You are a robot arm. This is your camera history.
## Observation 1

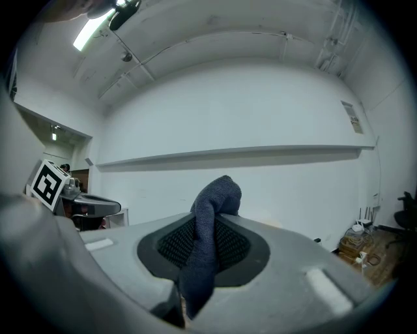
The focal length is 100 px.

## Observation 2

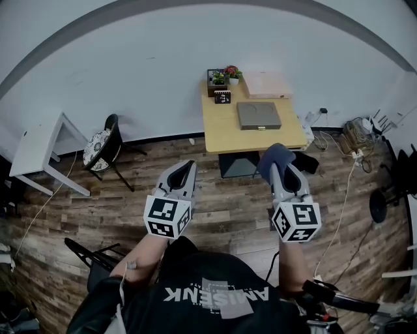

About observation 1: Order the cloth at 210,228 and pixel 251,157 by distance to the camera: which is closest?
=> The cloth at 210,228.
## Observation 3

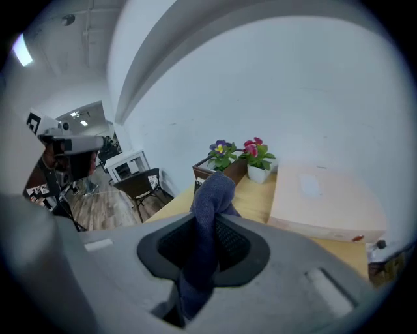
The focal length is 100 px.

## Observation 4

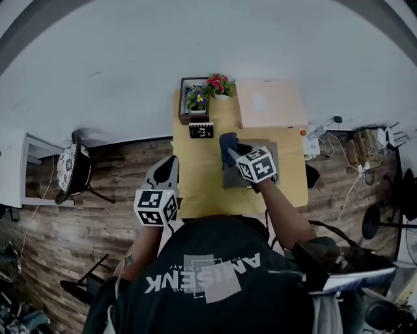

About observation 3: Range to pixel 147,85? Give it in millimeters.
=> 612 millimetres.
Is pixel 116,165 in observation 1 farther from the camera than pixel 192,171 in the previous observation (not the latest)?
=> Yes.
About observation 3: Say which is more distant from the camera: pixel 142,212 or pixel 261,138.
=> Pixel 142,212.
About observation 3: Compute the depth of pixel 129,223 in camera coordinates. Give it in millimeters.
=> 1013 millimetres.
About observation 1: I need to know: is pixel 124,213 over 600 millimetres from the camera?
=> Yes.
